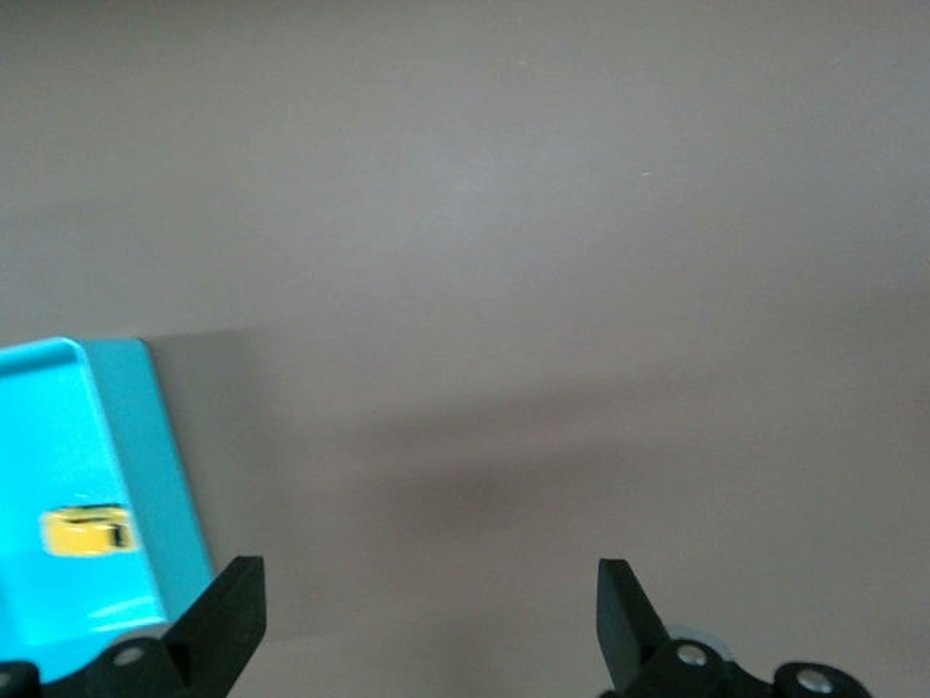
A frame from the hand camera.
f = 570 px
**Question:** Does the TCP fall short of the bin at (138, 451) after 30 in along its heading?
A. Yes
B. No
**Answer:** B

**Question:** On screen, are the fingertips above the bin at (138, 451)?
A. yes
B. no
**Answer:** B

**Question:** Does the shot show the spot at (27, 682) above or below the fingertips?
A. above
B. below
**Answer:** B

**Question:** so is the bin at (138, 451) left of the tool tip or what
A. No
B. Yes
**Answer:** B

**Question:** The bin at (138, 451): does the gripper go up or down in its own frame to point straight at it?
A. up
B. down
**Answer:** B

